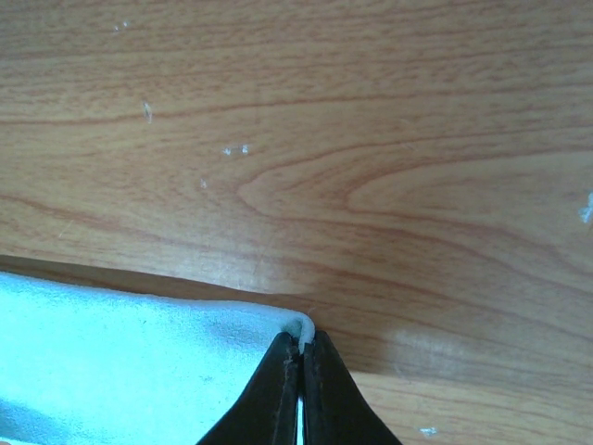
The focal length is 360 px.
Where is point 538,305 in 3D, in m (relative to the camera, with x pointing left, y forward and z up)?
(-0.056, 0.083, -0.020)

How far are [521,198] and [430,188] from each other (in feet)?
0.063

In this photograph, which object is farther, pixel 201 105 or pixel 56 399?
pixel 56 399

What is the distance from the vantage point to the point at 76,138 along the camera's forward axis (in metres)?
0.091

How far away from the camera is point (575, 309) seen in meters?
0.082

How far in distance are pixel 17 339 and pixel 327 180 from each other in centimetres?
10.7

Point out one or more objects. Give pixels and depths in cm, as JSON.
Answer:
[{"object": "cloth", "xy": [111, 362], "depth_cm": 10.6}]

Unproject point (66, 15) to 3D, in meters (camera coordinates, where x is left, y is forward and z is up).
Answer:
(0.053, 0.083, 0.047)

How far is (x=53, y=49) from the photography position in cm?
8.6

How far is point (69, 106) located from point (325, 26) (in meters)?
0.065

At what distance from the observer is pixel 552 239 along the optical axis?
0.258 ft

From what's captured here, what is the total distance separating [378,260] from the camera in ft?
0.285

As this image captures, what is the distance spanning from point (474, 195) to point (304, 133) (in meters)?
0.040

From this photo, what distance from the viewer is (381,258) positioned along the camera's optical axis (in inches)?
3.40

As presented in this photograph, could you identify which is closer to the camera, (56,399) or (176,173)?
(176,173)

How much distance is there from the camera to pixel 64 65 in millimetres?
86

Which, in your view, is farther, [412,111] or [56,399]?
[56,399]

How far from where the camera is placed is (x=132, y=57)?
8.3 centimetres
